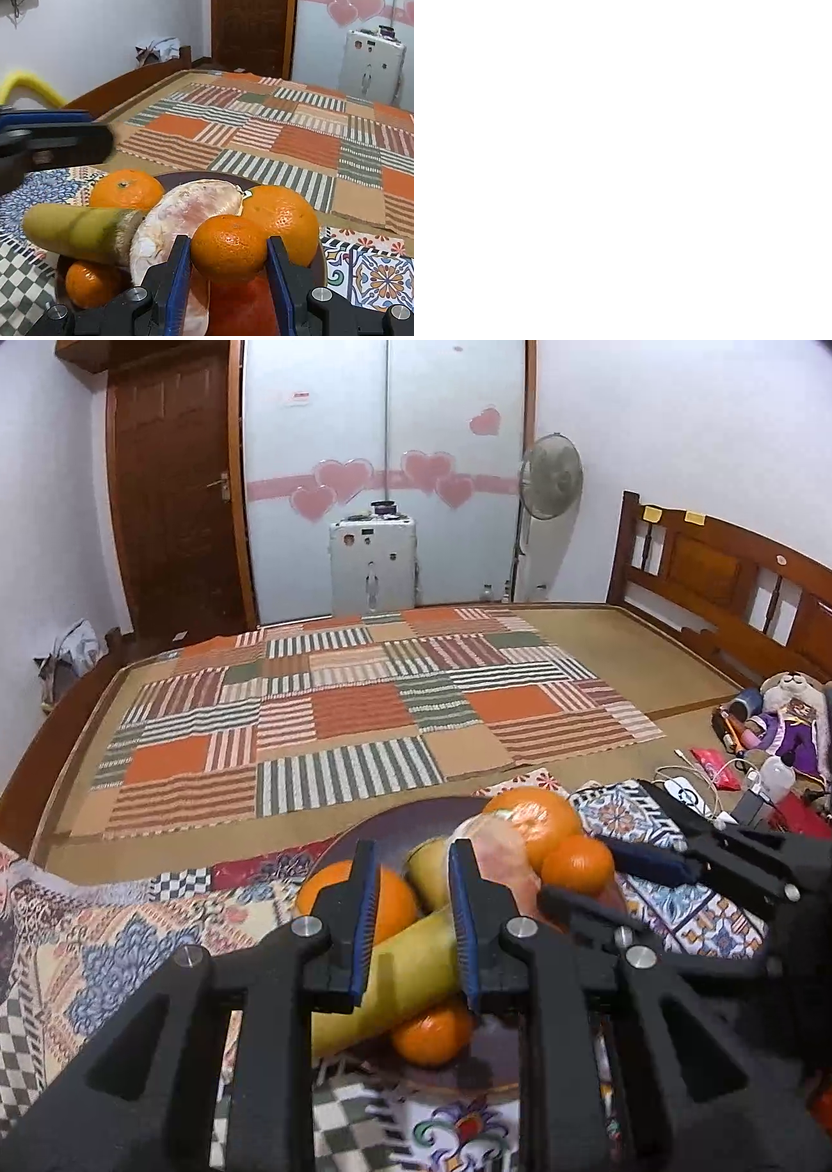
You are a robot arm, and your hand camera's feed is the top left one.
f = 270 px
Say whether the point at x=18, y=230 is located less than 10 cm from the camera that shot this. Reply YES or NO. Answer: NO.
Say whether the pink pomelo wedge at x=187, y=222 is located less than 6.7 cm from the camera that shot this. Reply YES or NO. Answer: NO.
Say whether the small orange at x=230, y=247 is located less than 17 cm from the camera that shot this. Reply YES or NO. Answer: YES.
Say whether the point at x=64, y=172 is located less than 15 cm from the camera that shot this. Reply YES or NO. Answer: NO.
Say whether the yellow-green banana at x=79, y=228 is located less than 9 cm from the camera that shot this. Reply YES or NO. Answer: NO.
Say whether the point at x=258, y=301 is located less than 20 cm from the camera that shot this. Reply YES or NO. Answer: YES.
